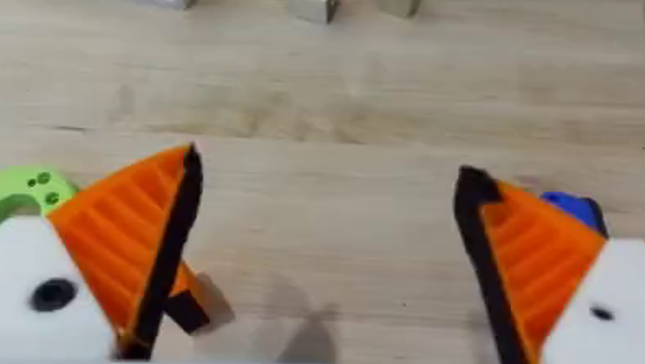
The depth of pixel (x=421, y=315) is 16.3 in.
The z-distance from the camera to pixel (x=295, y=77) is 19.7 in.
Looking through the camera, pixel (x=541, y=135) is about 18.5 in away.
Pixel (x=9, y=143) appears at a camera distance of 18.8 in.
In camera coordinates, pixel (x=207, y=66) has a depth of 20.0 in.
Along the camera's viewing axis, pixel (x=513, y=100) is 19.1 in out.
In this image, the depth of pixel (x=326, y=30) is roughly 20.5 in.
